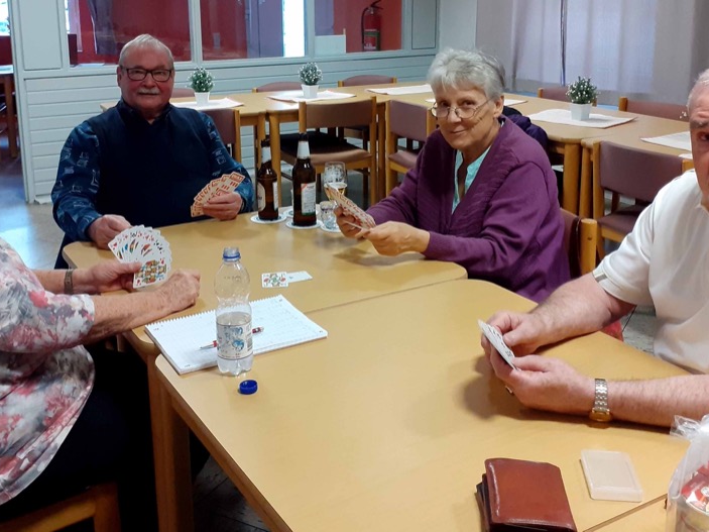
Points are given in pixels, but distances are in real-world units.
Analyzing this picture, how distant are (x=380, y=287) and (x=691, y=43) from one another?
13.2 ft

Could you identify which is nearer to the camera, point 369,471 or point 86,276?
point 369,471

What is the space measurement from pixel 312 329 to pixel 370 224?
567 millimetres

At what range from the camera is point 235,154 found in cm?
460

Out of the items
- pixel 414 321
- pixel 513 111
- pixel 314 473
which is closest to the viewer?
pixel 314 473

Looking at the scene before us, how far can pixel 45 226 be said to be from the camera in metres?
5.20

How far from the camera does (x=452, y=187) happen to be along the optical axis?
95.9 inches

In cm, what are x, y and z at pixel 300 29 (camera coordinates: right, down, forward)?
(-48, -209, 700)

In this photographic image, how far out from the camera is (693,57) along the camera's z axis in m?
5.12

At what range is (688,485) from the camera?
3.26 ft

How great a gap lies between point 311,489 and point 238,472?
0.13 metres

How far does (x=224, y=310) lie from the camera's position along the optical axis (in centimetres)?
156

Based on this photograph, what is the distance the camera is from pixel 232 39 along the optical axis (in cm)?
674

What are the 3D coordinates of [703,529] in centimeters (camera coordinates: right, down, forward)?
(41, 31, 96)

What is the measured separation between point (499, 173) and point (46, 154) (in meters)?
4.57

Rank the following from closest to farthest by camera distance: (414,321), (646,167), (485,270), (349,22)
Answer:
1. (414,321)
2. (485,270)
3. (646,167)
4. (349,22)

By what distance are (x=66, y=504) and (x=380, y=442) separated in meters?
0.76

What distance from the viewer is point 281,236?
2363 millimetres

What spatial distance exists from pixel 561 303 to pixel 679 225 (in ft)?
0.91

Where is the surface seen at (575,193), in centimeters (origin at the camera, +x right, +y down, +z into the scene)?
(103, -34, 378)

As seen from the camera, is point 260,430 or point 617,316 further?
point 617,316

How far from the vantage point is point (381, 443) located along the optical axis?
125 cm

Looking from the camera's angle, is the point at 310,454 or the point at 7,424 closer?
the point at 310,454
